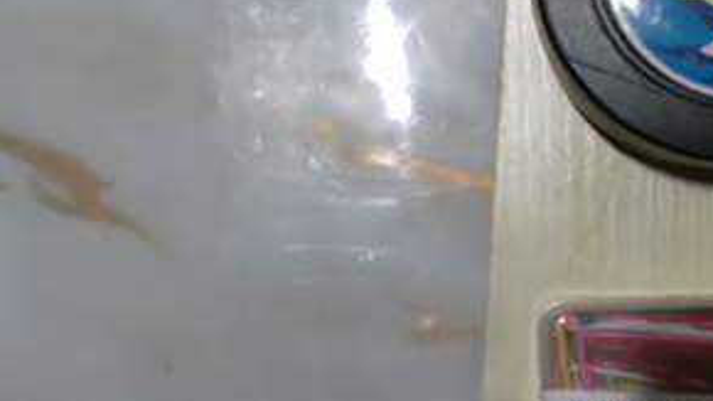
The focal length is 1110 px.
In camera coordinates, the spot at pixel (650, 178) has a depth of 8.4 inches.
From where the picture was taken, the spot at pixel (92, 215) is about 14.4 inches away.
The distance between the camera and the spot at pixel (603, 190) comes out to 8.5 inches.
Looking through the camera, the spot at pixel (256, 348) is about 14.1 inches away.
Between the spot at pixel (660, 84) and the spot at pixel (190, 232), the one that comes first in depth is the spot at pixel (660, 84).
Looking through the camera, the spot at pixel (429, 188) is about 13.9 inches away.
